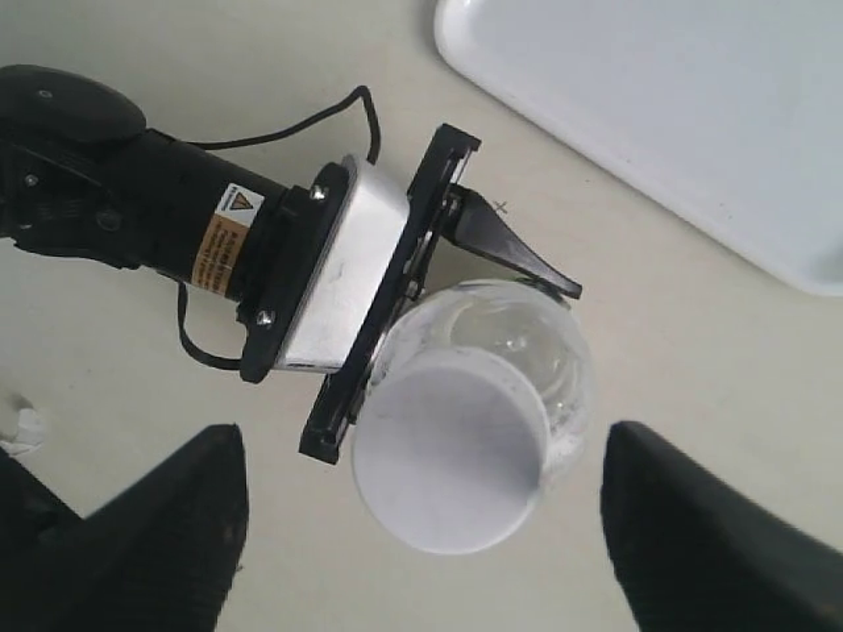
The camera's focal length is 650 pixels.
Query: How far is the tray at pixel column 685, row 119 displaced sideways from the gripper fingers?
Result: For the fingers to line up with the tray at pixel column 685, row 119, the hand should shift 13.6 cm right.
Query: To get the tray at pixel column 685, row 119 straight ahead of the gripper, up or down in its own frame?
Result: To aim directly at the tray at pixel column 685, row 119, the end effector must shift, in its own frame, up.
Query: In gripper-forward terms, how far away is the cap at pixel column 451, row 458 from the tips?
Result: In the gripper's forward direction, the gap from the tips to the cap at pixel column 451, row 458 measures 0.6 cm.
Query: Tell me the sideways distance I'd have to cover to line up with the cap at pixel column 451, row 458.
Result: The arm's lateral step to align the jaws with the cap at pixel column 451, row 458 is 0.5 cm right.
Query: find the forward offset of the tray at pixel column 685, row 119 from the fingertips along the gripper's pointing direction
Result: In the gripper's forward direction, the gap from the tips to the tray at pixel column 685, row 119 measures 23.9 cm.
